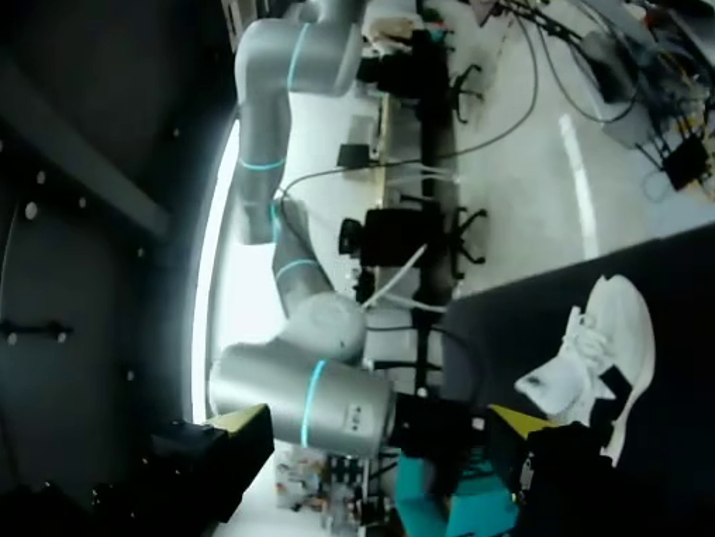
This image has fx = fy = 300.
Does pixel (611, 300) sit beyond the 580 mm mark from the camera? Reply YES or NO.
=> NO
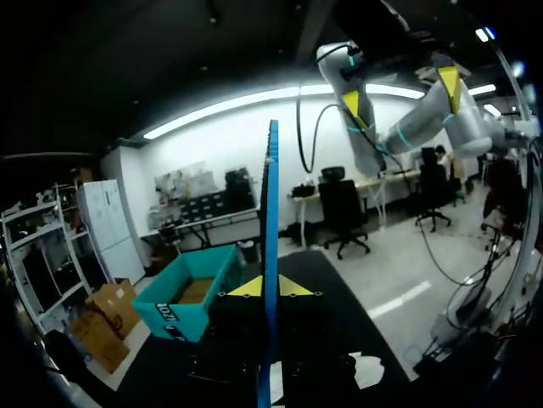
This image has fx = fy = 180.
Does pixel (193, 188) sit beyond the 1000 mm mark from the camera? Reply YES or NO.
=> YES
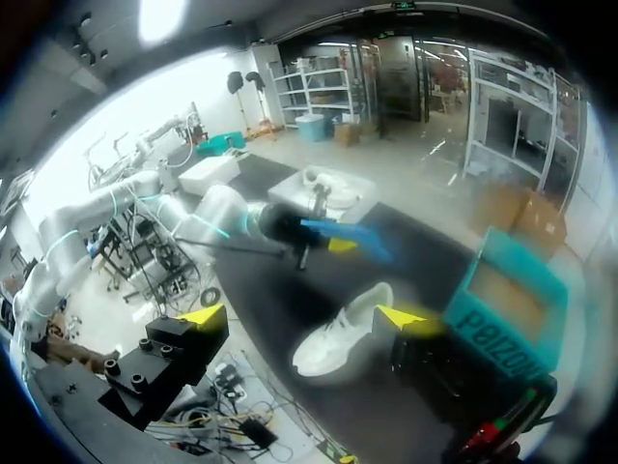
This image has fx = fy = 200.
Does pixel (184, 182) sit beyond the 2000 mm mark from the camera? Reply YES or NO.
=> NO
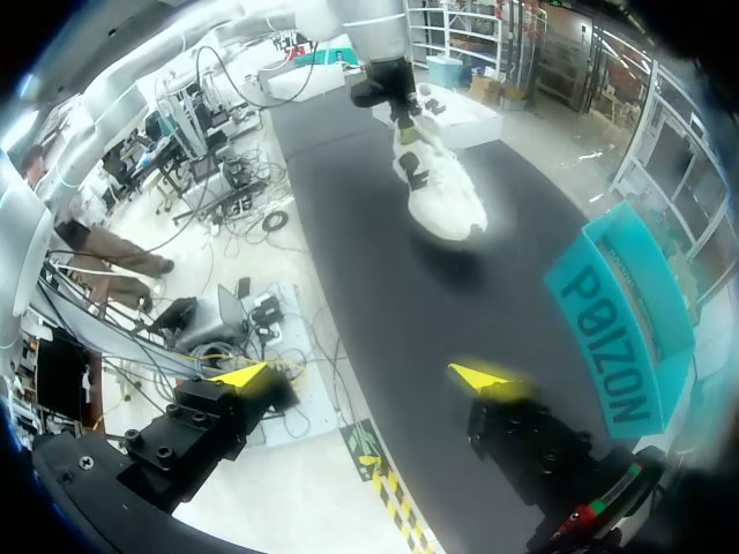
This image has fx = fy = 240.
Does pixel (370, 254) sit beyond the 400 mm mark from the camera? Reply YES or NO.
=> YES
